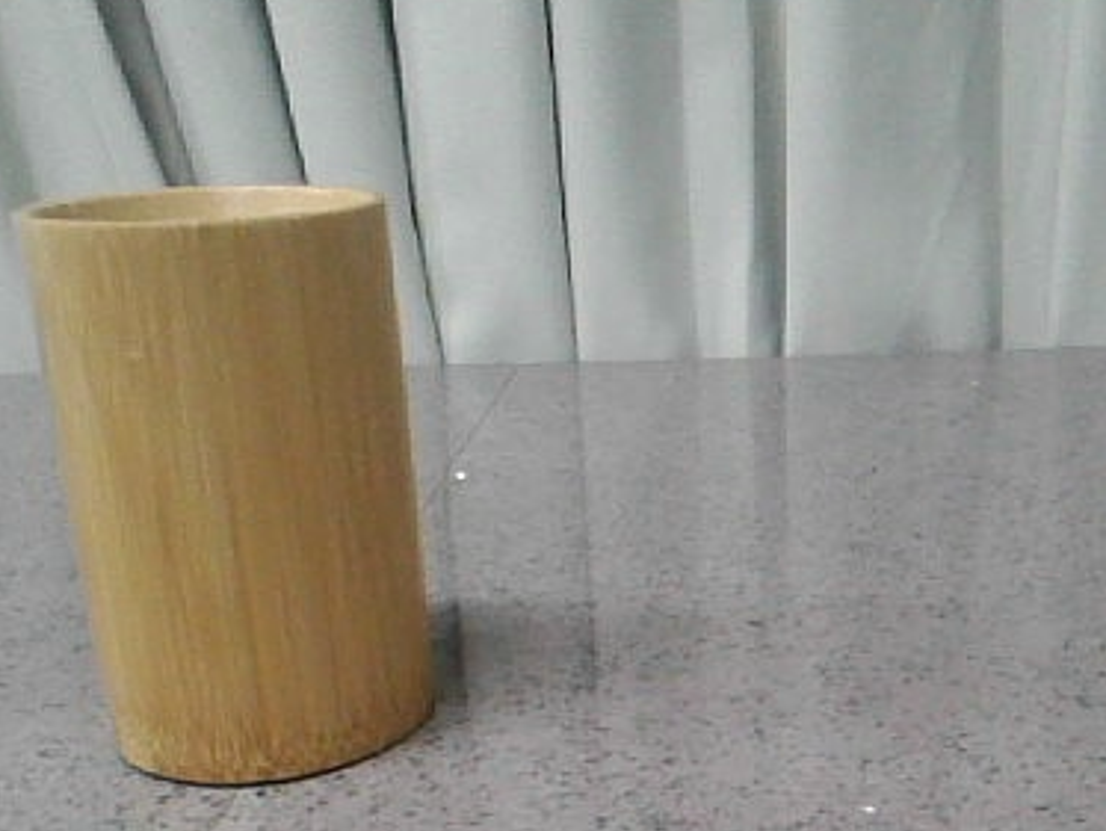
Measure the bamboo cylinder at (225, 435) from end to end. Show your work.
Real size ≈ 14.9 cm
Edges: (198, 186), (264, 780)
Size in the image = √((264 - 198)² + (780 - 186)²) = 598 px
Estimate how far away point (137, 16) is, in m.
0.702
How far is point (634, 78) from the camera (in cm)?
70.3
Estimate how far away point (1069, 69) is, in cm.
68.0
